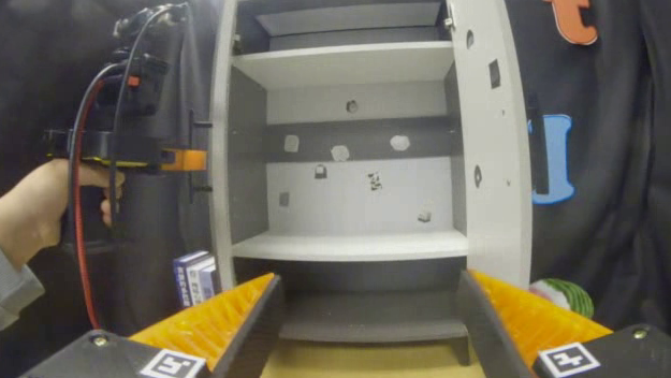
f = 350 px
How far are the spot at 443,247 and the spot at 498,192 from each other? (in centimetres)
About 25.2 centimetres
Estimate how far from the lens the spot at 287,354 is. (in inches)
About 30.6 inches
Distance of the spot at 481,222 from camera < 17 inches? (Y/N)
N
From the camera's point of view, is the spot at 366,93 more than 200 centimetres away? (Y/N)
N
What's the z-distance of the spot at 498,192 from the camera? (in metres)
About 0.442 metres
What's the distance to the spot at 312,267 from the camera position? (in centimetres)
About 101.7 centimetres
